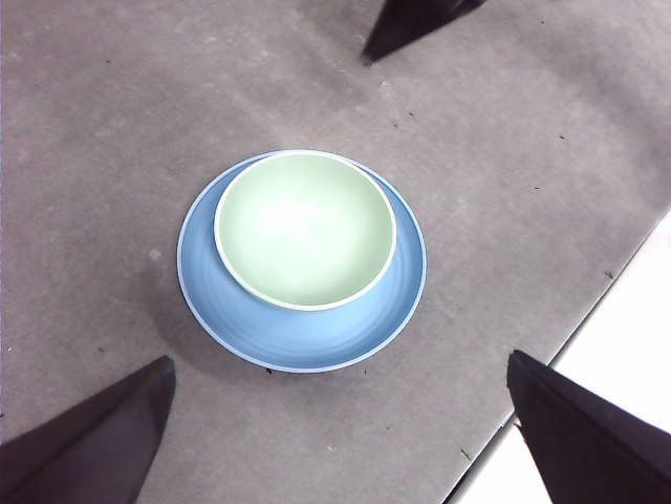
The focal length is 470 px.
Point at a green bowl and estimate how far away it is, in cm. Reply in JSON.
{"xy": [306, 225], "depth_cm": 41.7}
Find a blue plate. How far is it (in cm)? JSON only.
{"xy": [276, 338], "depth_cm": 36.6}
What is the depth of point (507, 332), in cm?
40.7
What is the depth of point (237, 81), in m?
0.494
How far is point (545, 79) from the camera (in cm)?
55.8
